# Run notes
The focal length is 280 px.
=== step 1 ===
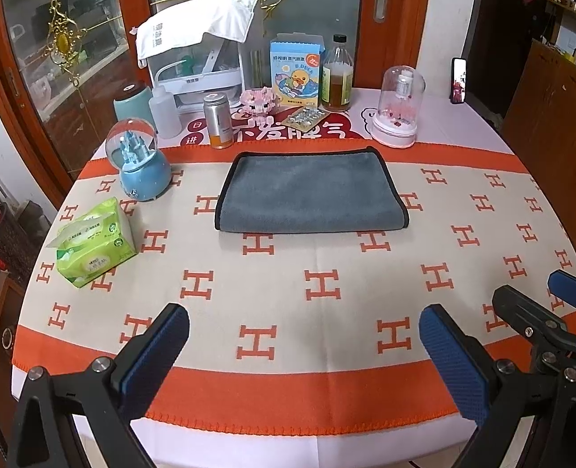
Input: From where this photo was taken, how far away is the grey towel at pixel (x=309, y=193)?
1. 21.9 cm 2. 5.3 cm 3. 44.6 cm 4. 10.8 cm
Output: 3. 44.6 cm
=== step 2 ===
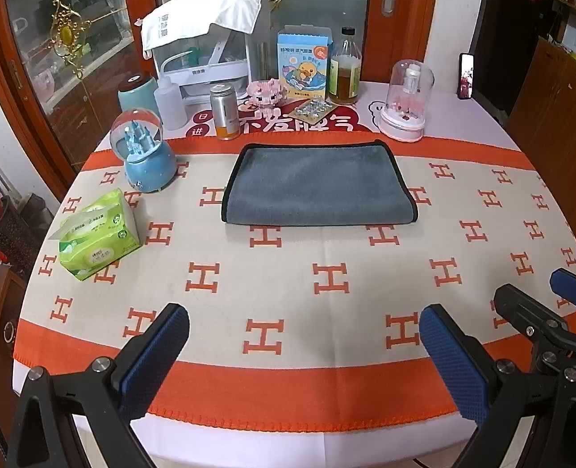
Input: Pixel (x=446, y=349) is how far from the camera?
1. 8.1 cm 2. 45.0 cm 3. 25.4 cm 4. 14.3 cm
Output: 1. 8.1 cm
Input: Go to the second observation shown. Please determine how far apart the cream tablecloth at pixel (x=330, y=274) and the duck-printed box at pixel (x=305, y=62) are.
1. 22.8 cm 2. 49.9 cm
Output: 2. 49.9 cm
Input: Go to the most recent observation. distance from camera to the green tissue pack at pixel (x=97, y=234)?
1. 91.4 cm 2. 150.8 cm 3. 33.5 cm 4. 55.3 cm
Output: 3. 33.5 cm
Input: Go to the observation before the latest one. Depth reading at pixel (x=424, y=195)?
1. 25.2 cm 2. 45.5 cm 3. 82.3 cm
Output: 2. 45.5 cm
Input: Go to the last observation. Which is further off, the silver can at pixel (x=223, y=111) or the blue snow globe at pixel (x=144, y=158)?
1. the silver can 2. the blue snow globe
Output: 1. the silver can
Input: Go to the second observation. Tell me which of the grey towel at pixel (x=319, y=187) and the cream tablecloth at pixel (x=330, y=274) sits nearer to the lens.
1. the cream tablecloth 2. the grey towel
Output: 1. the cream tablecloth
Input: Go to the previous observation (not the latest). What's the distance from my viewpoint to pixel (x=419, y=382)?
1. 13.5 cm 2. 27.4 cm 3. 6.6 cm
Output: 2. 27.4 cm
